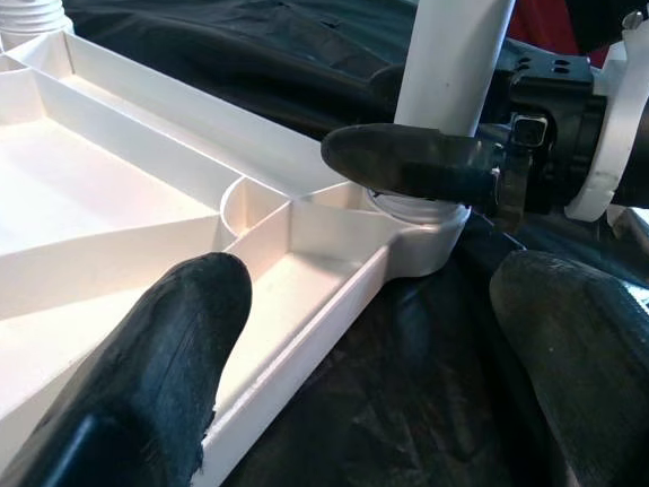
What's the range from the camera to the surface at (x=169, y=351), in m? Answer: 0.066 metres
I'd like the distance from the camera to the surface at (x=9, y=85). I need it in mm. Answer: 272 millimetres
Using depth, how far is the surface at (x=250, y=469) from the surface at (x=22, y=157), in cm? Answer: 21.5 centimetres
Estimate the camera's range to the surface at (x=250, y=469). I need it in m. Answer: 0.153 metres
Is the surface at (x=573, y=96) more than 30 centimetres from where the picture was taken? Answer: no
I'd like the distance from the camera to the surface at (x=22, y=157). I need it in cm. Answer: 25.6 centimetres
